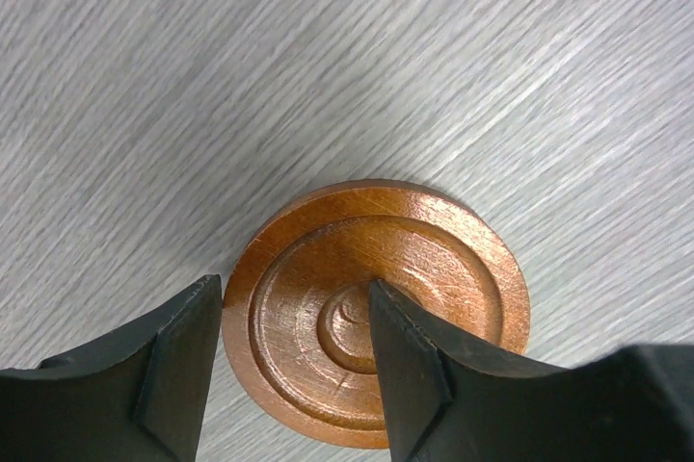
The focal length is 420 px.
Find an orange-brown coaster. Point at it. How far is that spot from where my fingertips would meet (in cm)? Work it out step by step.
Where the fingertips would meet: at (293, 283), depth ≈ 14.9 cm
Orange-brown coaster: at (367, 230), depth ≈ 13.5 cm
Ahead = object depth - fingertip depth = 13.5 - 14.9 = -1.4 cm
Right of the fingertips ≈ 2.4 cm
Down from the fingertips ≈ -1.9 cm
Total distance = √(ahead² + right² + down²) = √((-1.4)² + 2.4² + (-1.9)²) = 3.4 cm
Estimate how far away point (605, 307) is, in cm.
15.3
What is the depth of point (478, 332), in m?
0.142
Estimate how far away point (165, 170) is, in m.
0.145
